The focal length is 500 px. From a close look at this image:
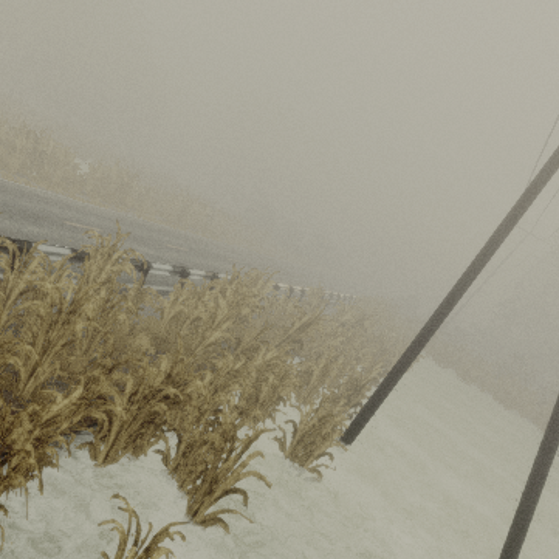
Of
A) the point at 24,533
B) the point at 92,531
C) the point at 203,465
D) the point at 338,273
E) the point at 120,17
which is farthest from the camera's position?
the point at 338,273

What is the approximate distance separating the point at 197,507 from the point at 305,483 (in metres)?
4.35

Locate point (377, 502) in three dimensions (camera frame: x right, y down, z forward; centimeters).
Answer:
(202, 473, 1034)

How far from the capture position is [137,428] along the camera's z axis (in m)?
5.80

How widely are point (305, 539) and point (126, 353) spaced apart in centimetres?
426

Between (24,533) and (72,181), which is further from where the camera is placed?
(72,181)

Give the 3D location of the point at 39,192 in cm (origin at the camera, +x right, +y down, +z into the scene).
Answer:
(-846, -303, 1688)

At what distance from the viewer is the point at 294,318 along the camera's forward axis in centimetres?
1340

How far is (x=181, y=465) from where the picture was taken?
6.03 m

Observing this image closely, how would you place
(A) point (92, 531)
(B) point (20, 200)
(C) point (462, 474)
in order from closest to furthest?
(A) point (92, 531), (B) point (20, 200), (C) point (462, 474)

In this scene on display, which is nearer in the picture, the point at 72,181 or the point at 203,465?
the point at 203,465

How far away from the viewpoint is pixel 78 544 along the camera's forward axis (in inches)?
187

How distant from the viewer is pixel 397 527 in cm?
977

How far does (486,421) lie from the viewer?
28.3 meters

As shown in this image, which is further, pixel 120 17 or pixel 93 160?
pixel 120 17

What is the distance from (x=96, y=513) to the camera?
534 cm

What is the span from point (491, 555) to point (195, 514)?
8.51m

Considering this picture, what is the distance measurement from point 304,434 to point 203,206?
2632cm

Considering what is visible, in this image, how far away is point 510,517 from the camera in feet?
48.3
